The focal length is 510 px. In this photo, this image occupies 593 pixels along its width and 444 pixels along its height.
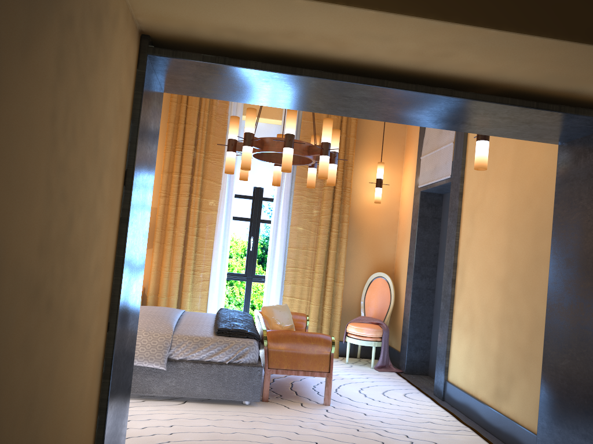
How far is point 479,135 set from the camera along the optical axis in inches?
141

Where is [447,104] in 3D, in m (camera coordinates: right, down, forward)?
(0.78, -0.66, 2.66)

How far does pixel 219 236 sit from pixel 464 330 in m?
3.14

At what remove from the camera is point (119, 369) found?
2462mm

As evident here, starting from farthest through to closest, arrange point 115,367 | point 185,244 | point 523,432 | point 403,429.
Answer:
point 185,244 → point 403,429 → point 523,432 → point 115,367

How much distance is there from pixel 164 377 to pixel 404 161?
4344 mm

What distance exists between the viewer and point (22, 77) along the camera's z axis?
3.83ft

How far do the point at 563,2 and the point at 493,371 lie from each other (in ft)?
9.82

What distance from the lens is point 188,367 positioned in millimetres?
4069

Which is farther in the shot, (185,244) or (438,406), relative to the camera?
(185,244)

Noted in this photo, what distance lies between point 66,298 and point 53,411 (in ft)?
1.19

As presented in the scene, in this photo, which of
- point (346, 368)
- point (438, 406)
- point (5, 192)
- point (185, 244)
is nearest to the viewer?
point (5, 192)

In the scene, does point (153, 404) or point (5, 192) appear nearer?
point (5, 192)

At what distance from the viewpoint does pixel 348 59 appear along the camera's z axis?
2.42 metres

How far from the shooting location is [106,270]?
2158mm

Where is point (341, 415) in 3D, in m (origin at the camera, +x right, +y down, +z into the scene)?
(0.37, 1.47, 4.12)

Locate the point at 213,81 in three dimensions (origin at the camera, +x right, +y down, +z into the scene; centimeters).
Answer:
(-43, -78, 265)

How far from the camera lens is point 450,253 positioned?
16.7ft

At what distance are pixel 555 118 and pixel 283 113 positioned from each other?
4336 millimetres

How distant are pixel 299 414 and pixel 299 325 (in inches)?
69.6

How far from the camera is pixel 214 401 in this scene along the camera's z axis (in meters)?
4.18

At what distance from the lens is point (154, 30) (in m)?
2.30

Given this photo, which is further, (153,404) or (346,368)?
(346,368)
